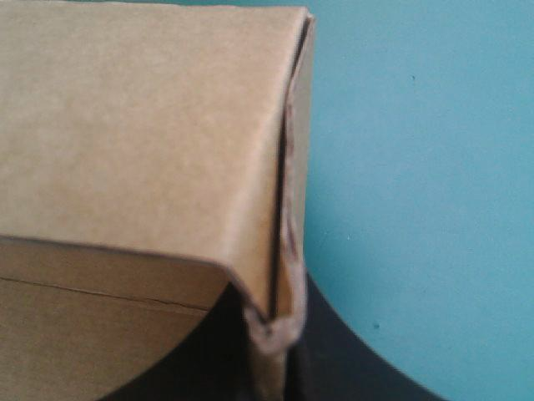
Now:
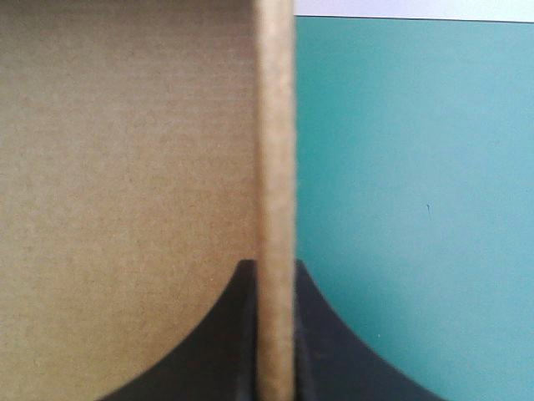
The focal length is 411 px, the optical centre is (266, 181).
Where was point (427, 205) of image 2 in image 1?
[413, 73]
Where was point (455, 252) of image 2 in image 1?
[446, 133]
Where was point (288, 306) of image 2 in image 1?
moved
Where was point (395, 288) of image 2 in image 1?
[371, 180]
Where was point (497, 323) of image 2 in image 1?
[489, 216]
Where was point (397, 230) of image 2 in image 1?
[375, 106]
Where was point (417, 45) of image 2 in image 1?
out of view
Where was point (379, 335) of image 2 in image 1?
[350, 236]
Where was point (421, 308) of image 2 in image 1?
[401, 202]
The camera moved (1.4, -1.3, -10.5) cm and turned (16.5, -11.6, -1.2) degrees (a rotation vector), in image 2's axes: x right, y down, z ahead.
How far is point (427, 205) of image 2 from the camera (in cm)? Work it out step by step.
Match in image 1: (413, 73)
Lens distortion: small
Without the rotation = (413, 73) rotated by (-16.5, 11.6, 1.2) degrees = (510, 194)
Shift in x = 510 - 427 = 83 px
Pixels from centre = 510 - 266 = 244 px
Depth = (focal length · move right - pixels from centre · move ahead) / shift = (411 · 1.4 - 244 · (-10.5)) / 83 = (575.4 - (-2562)) / 83 = 3137.4 / 83 = 37.8 cm
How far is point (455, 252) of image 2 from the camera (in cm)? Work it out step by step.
Match in image 1: (446, 133)
Lens distortion: small
Without the rotation = (446, 133) rotated by (-16.5, 11.6, 1.2) degrees = (559, 259)
Shift in x = 559 - 455 = 104 px
Pixels from centre = 559 - 266 = 293 px
Depth = (focal length · move right - pixels from centre · move ahead) / shift = (411 · 1.4 - 293 · (-10.5)) / 104 = (575.4 - (-3076.5)) / 104 = 3651.9 / 104 = 35.1 cm
